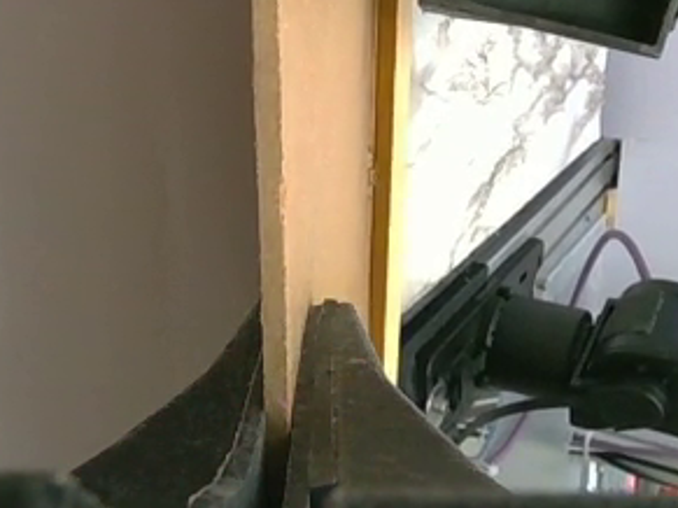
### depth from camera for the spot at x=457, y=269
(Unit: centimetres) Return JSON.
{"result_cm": 54.7}

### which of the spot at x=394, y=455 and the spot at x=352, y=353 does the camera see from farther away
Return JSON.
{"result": "spot at x=352, y=353"}

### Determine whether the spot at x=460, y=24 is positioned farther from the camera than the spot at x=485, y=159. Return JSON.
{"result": false}

